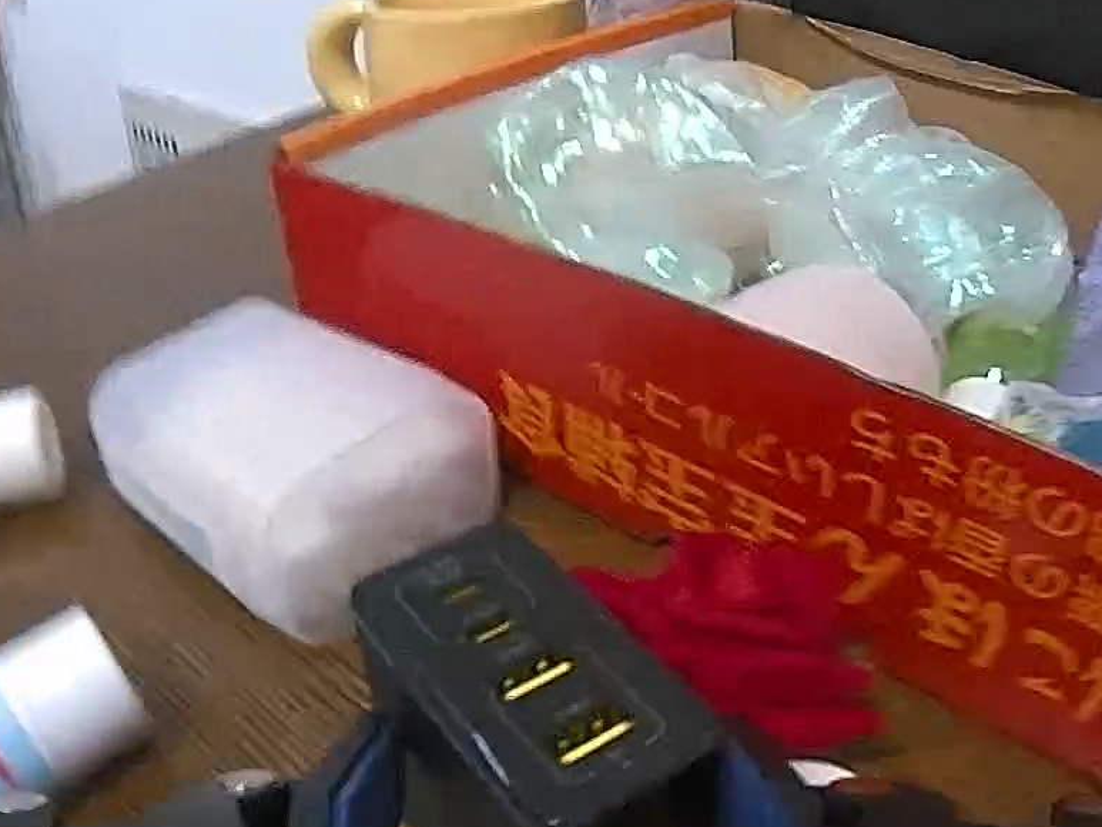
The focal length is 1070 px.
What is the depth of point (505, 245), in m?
0.220
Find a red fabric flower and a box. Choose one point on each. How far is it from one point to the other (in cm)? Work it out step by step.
Red fabric flower: pixel (742, 635), depth: about 17.9 cm
Box: pixel (841, 485), depth: about 19.2 cm
Offset across the image: about 3.3 cm
Depth offset = 19.2 - 17.9 = 1.3 cm
Distance = sqrt(offset across the image^2 + depth offset^2) = sqrt(3.3^2 + 1.3^2) = 3.5 cm
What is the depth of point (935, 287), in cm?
23.6
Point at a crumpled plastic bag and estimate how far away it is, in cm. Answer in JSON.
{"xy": [756, 186], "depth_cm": 25.1}
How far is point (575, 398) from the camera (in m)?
0.233
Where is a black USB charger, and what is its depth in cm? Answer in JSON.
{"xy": [542, 713], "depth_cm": 14.1}
